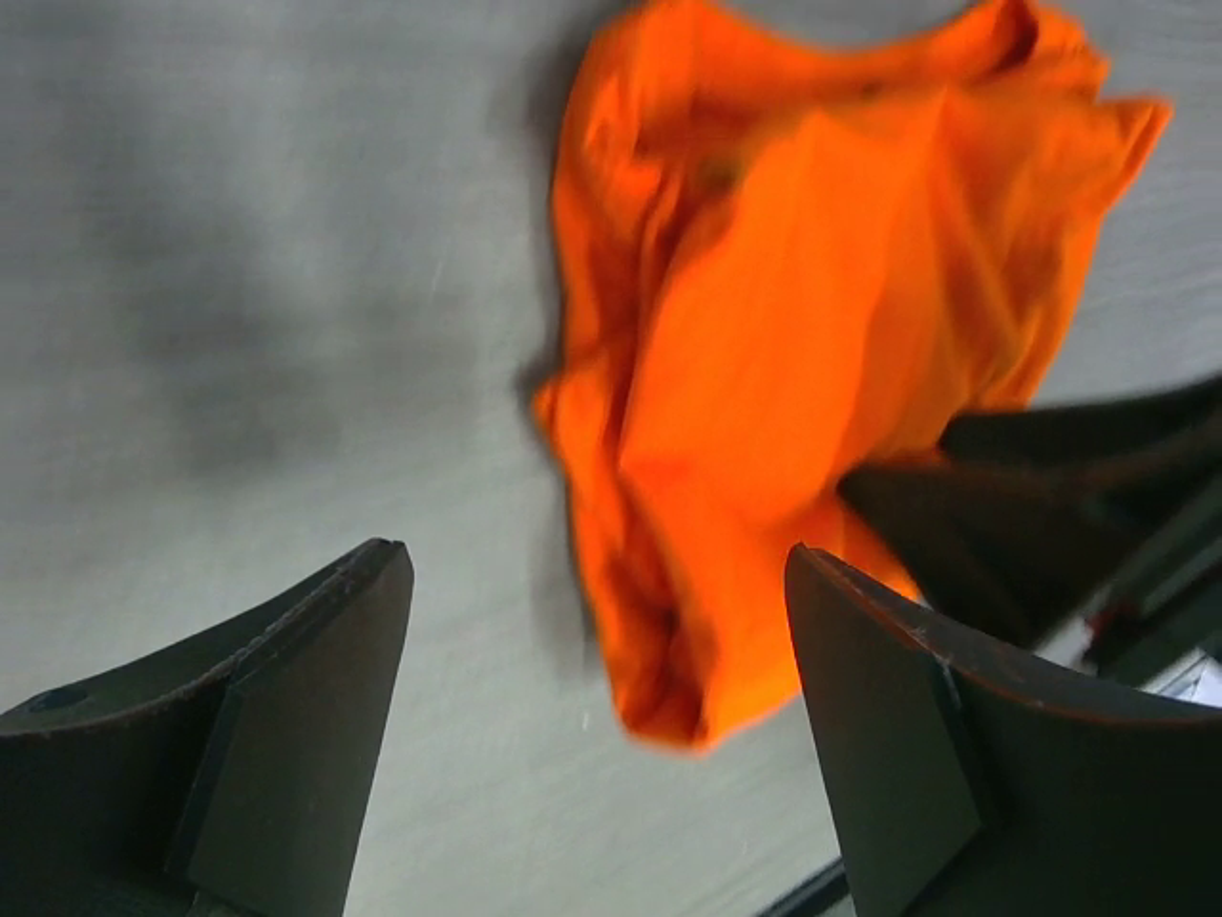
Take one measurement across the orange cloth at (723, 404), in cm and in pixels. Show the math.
True size ≈ 20.3 cm
Edge pixels: (603, 656), (897, 44)
Size in the image = sqrt((897 - 603)^2 + (656 - 44)^2) = 679 px
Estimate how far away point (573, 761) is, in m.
0.254
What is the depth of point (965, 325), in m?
0.253
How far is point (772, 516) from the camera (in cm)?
22.7
